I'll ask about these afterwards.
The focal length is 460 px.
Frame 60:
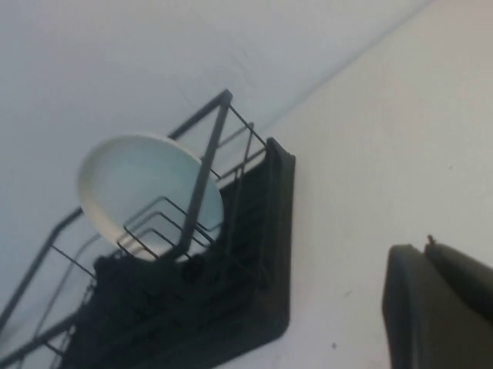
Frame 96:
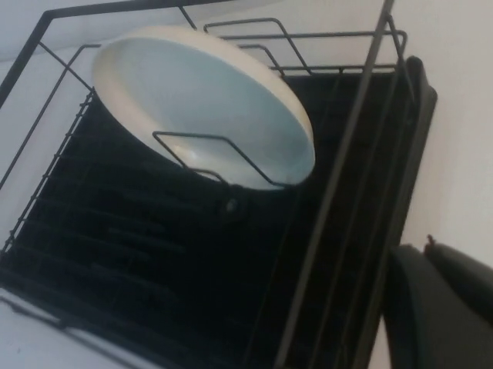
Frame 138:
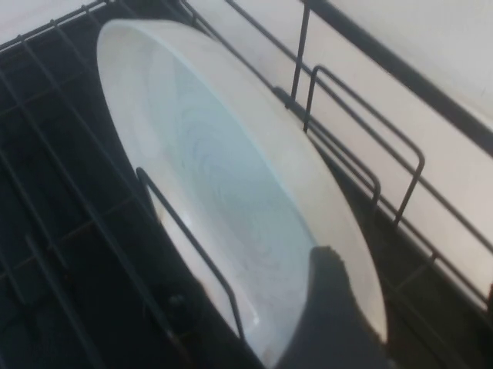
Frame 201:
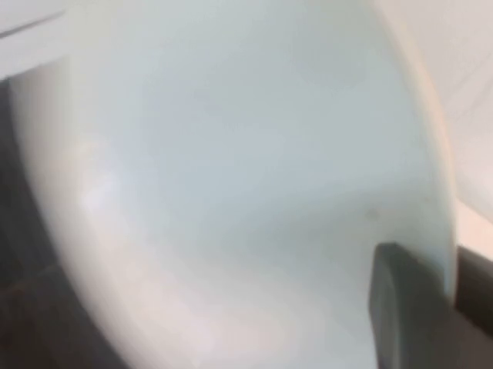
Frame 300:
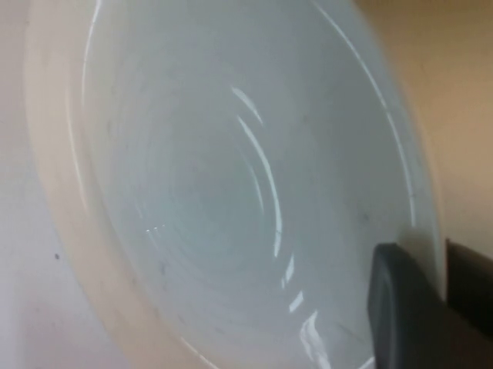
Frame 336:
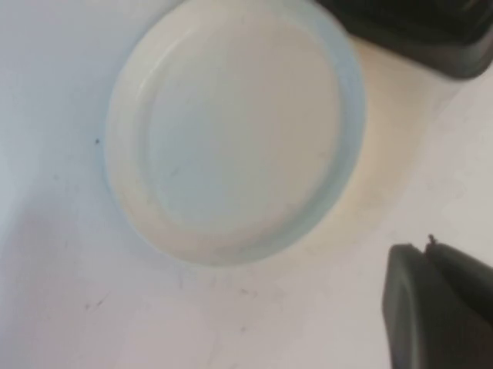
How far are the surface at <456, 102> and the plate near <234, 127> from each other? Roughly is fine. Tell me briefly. My estimate is 14 centimeters.
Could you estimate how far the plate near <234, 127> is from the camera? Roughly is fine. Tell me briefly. It's about 34 centimeters away.
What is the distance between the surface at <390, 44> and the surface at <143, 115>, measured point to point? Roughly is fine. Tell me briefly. Roughly 19 centimeters.
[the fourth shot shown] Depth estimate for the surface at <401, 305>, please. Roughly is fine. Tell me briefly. The camera is 8 centimeters from the surface at <401, 305>.
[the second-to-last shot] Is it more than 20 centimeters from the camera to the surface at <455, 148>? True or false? False
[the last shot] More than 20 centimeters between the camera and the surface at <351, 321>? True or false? True
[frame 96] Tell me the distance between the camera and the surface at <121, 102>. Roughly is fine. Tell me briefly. Roughly 39 centimeters.
